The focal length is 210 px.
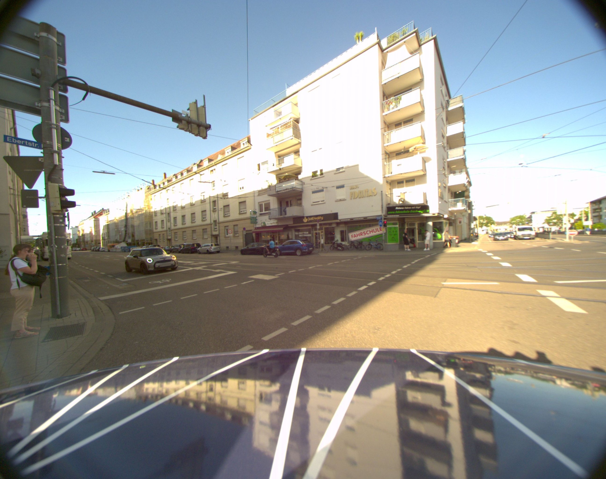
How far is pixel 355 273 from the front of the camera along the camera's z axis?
9011 mm

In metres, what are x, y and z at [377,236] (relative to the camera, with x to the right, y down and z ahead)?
(7.07, -0.49, 20.50)

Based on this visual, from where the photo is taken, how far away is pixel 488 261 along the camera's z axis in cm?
1055

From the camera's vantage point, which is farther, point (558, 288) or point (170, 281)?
point (170, 281)

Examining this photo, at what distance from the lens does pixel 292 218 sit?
25.1m

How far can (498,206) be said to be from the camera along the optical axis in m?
29.8

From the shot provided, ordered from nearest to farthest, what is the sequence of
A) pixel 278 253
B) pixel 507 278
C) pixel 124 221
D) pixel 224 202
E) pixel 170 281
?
pixel 507 278 → pixel 170 281 → pixel 278 253 → pixel 224 202 → pixel 124 221

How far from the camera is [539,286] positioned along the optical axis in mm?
5750

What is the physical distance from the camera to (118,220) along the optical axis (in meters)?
70.1

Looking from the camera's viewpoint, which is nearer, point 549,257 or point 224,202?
point 549,257

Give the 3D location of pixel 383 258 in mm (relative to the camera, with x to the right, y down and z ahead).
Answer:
(5138, 1092, 13806)

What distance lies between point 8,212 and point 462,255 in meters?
35.4

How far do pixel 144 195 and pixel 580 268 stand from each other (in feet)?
222

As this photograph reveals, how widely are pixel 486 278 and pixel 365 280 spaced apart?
3.84m

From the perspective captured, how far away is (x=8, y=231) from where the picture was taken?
1791 cm

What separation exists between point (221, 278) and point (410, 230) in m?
24.1

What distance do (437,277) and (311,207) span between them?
17132 millimetres

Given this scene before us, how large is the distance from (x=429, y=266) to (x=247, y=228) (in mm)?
24931

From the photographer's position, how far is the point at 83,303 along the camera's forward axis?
247 inches

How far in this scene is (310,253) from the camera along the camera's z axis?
20.6m

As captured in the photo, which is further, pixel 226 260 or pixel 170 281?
pixel 226 260

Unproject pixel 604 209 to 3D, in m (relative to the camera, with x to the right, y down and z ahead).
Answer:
(104.67, -11.21, 74.21)

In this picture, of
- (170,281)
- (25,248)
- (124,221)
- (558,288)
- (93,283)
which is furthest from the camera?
(124,221)
